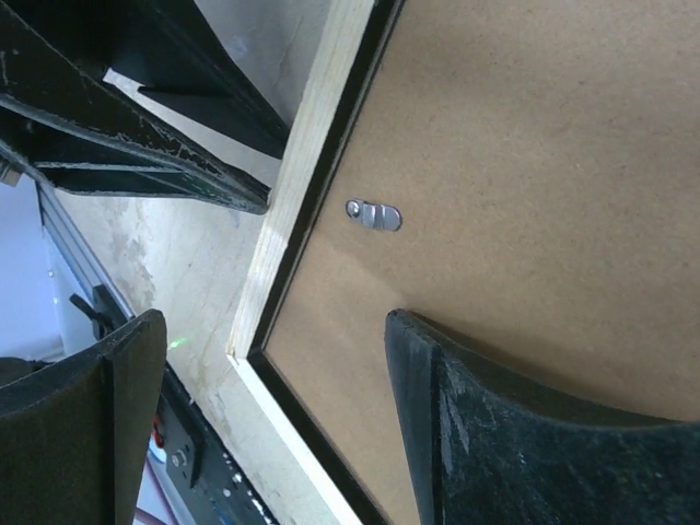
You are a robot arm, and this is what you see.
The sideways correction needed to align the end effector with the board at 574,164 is 0.06m right.
